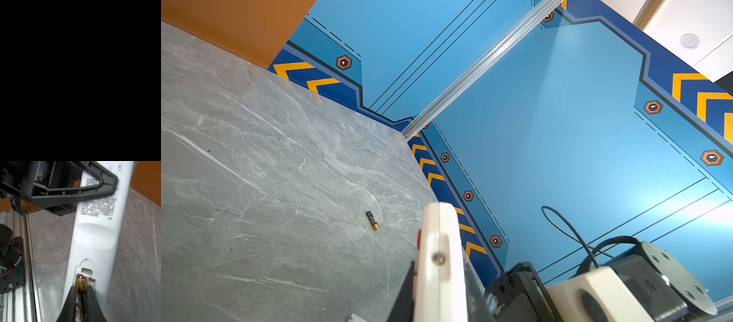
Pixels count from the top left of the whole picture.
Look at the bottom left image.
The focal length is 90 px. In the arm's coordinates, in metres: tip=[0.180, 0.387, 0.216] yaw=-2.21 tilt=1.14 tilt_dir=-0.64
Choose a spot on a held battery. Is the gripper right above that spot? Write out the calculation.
Held battery: at (81, 281)
Going straight down, the gripper lands at: (81, 290)
Error right in the picture ≈ -0.001 m
Error up in the picture ≈ 0.006 m
Picture right, in the arm's axes = (cos(yaw), sin(yaw)) = (cos(-2.21), sin(-2.21)) = (-0.597, -0.803)
Picture up, in the arm's axes = (-sin(yaw), cos(yaw)) = (0.803, -0.597)
Move = error right × picture right + error up × picture up = -0.001 × (-0.597, -0.803) + 0.006 × (0.803, -0.597) = (0.005, -0.003) m
New position = tip + move = (0.180, 0.387) + (0.005, -0.003) = (0.185, 0.384) m
Distance to move = √(0.005² + (-0.003)²) = 0.006 m
Lined up (within 0.02 m)? 0.006 < 0.02, so yes
